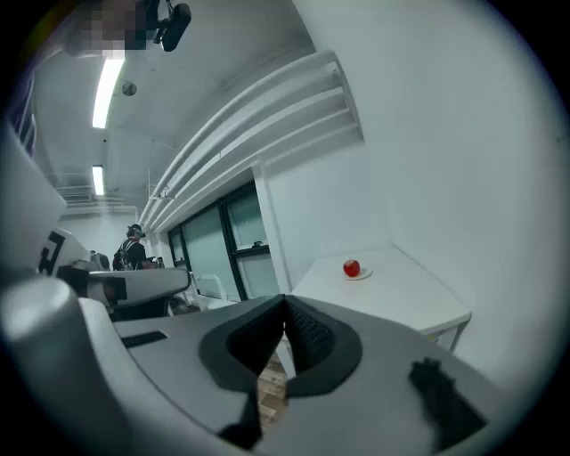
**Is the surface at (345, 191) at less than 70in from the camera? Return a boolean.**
True

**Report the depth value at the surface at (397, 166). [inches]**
20.3

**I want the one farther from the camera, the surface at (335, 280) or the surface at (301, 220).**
surface at (301, 220)

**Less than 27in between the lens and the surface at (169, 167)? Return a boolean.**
False

